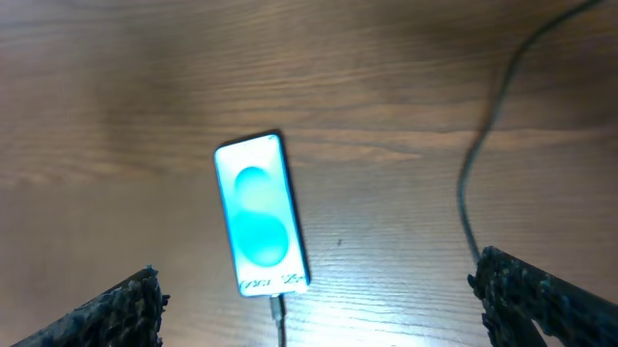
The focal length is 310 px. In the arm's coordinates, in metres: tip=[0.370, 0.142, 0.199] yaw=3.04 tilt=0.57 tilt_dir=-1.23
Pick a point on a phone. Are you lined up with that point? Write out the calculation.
Phone: at (263, 223)
Where the gripper would land: (365, 227)
Error right in the image ≈ -0.100 m
Error up in the image ≈ 0.002 m
Image right, in the arm's axes = (cos(yaw), sin(yaw)) = (cos(3.04), sin(3.04)) = (-0.995, 0.101)
Image up, in the arm's axes = (-sin(yaw), cos(yaw)) = (-0.101, -0.995)
Move = error right × image right + error up × image up = -0.100 × (-0.995, 0.101) + 0.002 × (-0.101, -0.995) = (0.099, -0.012) m
Target = tip + move = (0.370, 0.142) + (0.099, -0.012) = (0.469, 0.130) m
Length of the move = √(0.099² + (-0.012)²) = 0.100 m
Lined up (within 0.02 m)? 0.100 ≥ 0.02, so no
